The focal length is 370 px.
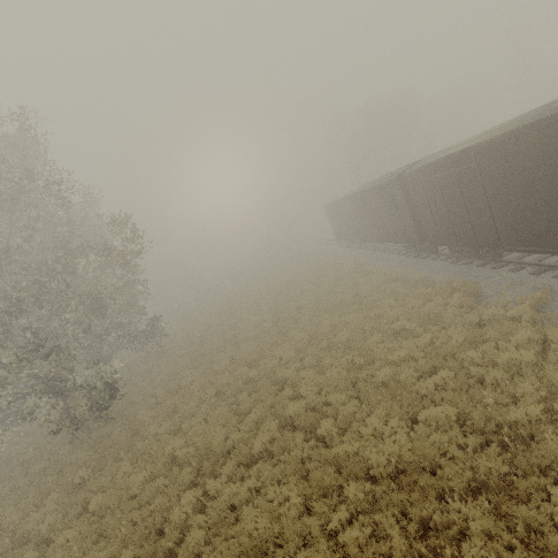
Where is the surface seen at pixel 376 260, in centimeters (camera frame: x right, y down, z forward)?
(697, -119, 2627)

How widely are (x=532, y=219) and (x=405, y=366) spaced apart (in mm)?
5685

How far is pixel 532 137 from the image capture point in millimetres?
9838

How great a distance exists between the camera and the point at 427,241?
1899cm

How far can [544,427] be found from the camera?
22.1 ft

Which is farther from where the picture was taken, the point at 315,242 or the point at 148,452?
the point at 315,242

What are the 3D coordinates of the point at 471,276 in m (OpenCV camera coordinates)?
(8.03, -0.03, 15.32)

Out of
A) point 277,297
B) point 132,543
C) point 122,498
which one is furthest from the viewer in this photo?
point 277,297

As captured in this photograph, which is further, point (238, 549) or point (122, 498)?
point (122, 498)

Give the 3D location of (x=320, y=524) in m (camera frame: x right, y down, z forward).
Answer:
(0.79, 4.68, 6.65)

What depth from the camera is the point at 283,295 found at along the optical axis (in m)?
28.1

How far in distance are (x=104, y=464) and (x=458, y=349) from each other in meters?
12.7

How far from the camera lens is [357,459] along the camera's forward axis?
26.1ft

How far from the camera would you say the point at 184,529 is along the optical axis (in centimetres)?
824

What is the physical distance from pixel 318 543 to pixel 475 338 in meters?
7.44

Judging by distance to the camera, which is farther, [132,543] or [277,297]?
[277,297]

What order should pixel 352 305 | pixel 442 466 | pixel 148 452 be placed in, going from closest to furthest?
pixel 442 466 < pixel 148 452 < pixel 352 305

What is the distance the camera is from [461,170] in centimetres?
1330

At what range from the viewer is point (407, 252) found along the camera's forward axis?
77.5ft

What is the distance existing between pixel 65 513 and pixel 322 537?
9.23 metres

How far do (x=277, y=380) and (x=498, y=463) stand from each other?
8.79 meters

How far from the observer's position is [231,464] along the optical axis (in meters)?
9.58
